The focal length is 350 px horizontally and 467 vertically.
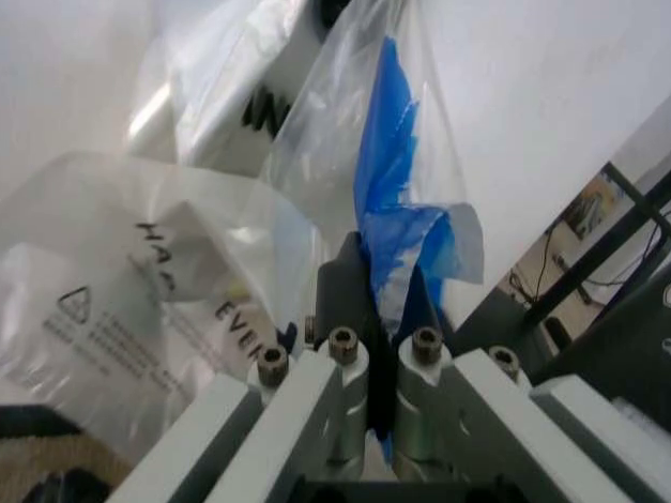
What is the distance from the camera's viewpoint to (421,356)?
0.289ft

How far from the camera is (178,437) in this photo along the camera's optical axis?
66 mm

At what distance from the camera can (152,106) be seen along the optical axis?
0.210 metres

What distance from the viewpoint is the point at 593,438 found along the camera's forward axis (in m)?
0.063

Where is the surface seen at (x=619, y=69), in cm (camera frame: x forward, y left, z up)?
(43.3, -35.4, 17.1)

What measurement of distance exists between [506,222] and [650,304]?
11.24 inches

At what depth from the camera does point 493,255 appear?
23.64 inches

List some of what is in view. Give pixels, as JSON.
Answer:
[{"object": "blue handle strip", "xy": [394, 209]}]

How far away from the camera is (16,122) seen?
250 millimetres

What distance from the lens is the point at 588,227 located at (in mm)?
2850

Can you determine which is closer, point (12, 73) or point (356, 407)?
point (356, 407)

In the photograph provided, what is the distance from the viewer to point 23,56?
0.230 metres

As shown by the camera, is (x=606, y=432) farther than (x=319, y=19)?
No

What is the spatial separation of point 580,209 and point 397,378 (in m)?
3.524

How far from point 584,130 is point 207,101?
1.665 feet

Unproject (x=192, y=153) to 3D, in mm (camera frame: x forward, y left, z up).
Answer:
(211, 88, 45)

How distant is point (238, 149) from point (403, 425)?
0.267m

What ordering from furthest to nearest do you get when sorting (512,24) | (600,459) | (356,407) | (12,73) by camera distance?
(512,24) → (12,73) → (356,407) → (600,459)
